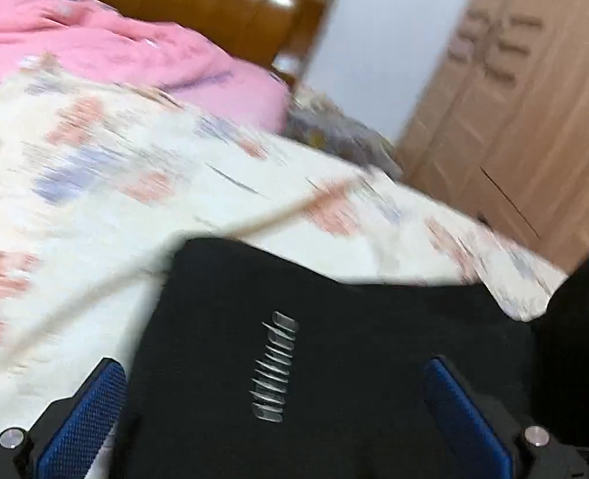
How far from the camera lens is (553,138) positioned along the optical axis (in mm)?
772

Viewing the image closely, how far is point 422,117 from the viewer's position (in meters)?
1.632

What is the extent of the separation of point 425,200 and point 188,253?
434mm

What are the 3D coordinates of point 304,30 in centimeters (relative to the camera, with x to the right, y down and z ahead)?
(5.7, -97.5, 148.6)

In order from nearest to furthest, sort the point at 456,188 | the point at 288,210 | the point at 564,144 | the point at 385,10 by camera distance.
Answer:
1. the point at 288,210
2. the point at 564,144
3. the point at 456,188
4. the point at 385,10

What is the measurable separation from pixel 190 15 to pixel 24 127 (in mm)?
1374

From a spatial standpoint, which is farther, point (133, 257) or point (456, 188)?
point (456, 188)

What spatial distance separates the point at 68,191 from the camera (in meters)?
0.275

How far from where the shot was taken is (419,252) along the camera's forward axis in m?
0.407

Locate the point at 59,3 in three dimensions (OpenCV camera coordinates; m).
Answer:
(-0.834, -0.885, 0.898)

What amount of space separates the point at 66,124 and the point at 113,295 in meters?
0.294

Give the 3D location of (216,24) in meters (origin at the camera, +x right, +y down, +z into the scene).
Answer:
(-0.337, -0.977, 1.397)

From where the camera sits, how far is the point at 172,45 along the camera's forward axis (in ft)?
3.624

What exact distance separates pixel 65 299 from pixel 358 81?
1.802 m

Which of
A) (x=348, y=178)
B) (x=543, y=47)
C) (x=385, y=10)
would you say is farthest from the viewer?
(x=385, y=10)

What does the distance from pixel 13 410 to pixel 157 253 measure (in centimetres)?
15.4

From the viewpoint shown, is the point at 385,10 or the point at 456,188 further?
the point at 385,10

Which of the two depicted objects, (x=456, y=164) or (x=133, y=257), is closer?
(x=133, y=257)

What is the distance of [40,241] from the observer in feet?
0.719

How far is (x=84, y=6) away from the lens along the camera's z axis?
40.78 inches

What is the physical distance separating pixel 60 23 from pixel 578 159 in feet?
5.305

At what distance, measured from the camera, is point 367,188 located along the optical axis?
1.602 feet

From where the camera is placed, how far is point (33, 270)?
7.78 inches
